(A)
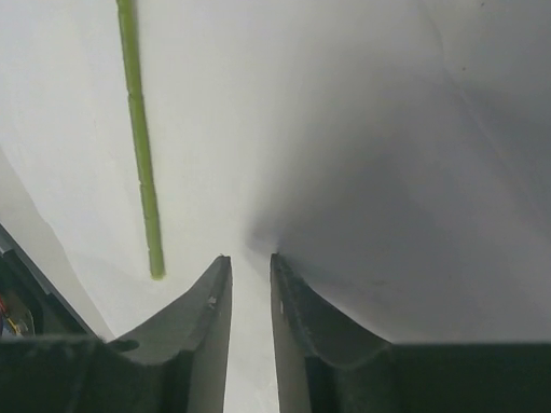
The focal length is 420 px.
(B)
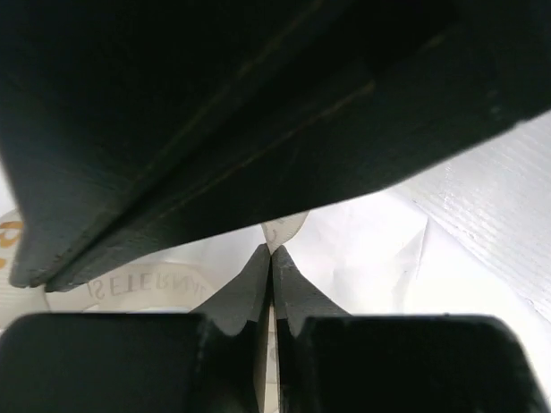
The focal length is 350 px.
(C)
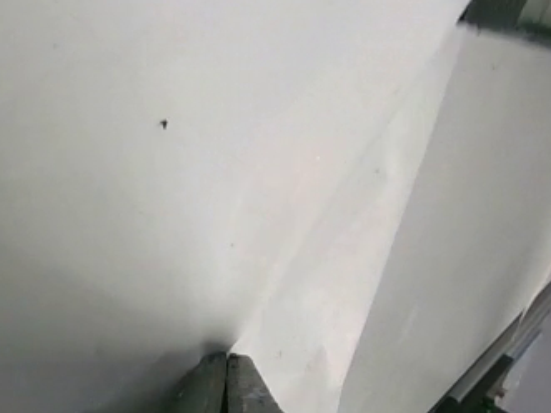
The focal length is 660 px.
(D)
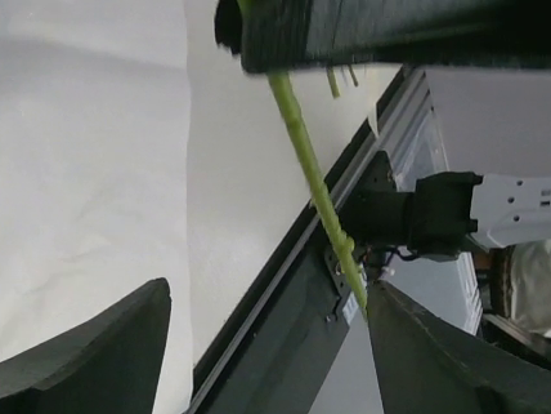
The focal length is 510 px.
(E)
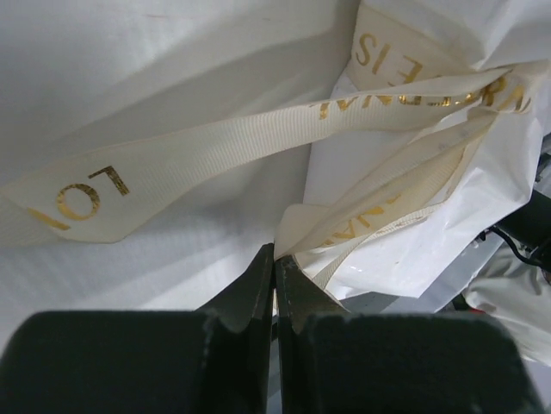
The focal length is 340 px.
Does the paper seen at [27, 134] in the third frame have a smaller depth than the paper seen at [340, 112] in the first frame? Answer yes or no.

yes

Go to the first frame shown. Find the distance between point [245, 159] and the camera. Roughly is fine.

14 cm

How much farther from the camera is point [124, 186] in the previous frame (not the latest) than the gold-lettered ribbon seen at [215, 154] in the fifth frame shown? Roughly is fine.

23 cm

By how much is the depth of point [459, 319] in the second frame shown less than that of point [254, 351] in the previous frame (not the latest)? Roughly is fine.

41 cm

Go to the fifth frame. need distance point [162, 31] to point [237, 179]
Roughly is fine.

6 cm

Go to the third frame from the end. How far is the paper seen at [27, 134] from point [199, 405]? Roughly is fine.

5 cm

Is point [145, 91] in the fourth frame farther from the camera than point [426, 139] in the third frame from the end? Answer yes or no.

yes

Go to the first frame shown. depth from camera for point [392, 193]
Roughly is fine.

11 cm

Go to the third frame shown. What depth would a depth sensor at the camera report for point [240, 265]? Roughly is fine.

14 cm

